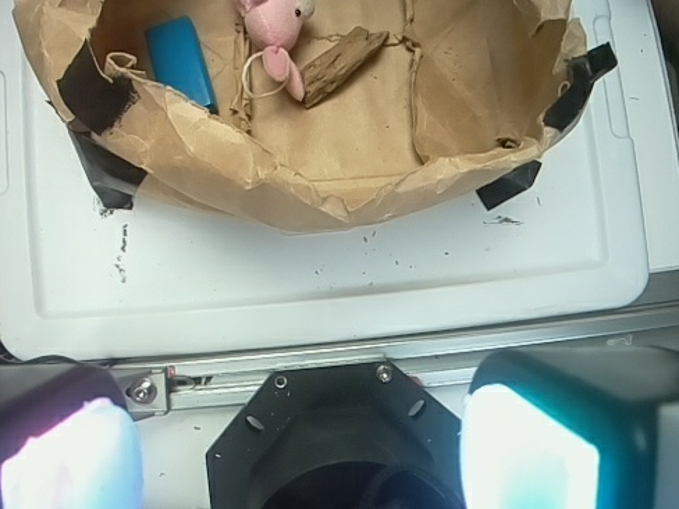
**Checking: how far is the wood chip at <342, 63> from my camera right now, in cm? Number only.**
27.0

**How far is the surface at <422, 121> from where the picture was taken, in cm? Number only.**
27.7

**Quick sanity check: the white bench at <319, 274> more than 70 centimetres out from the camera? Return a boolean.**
False

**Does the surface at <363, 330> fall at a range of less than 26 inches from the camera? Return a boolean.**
True

